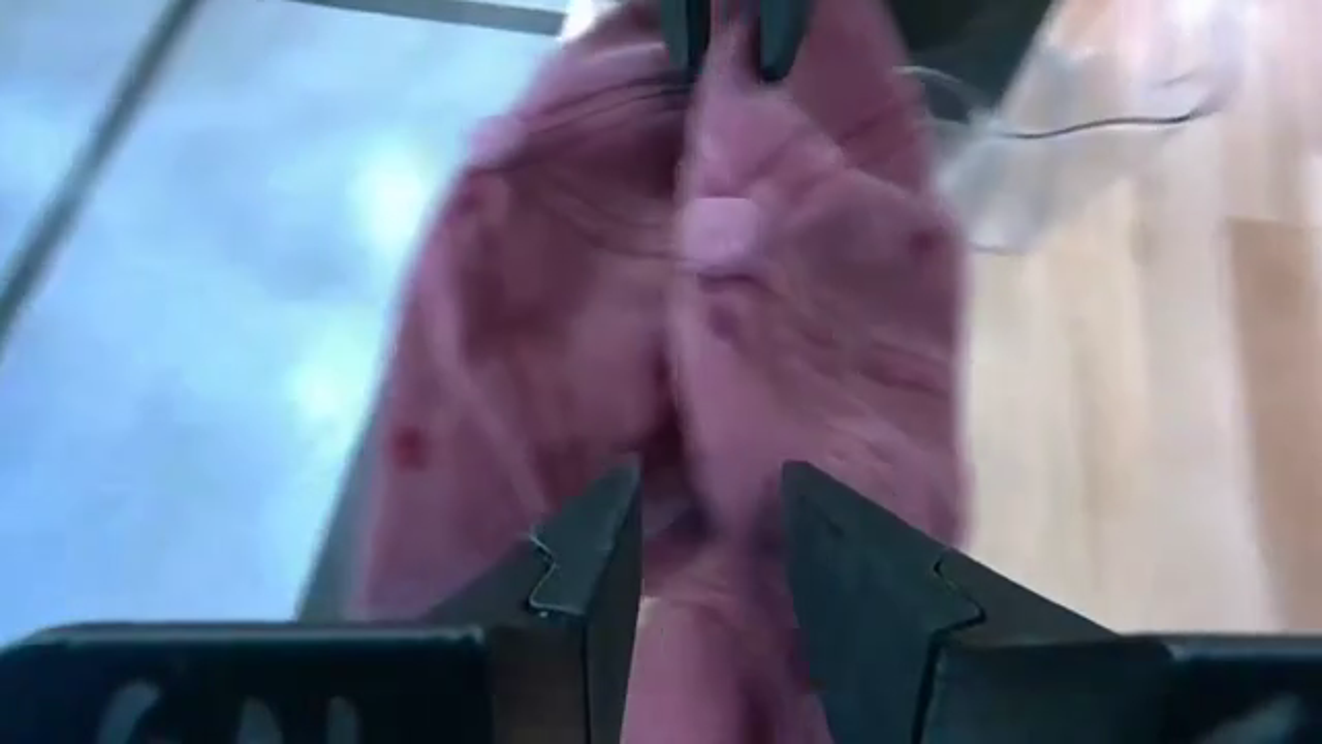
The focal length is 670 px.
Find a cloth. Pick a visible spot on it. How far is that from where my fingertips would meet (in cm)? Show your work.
Where the fingertips would meet: at (728, 495), depth ≈ 11.0 cm
Cloth: at (686, 288), depth ≈ 14.6 cm
Forward = object depth - fingertip depth = 14.6 - 11.0 = 3.6 cm
Right of the fingertips ≈ -0.6 cm
Down from the fingertips ≈ -3.9 cm
Straight-line distance = sqrt(forward^2 + right^2 + down^2) = sqrt(3.6^2 + (-0.6)^2 + (-3.9)^2) = 5.3 cm
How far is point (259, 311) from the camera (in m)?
1.292
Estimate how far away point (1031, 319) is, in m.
0.327
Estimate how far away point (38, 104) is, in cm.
147.1
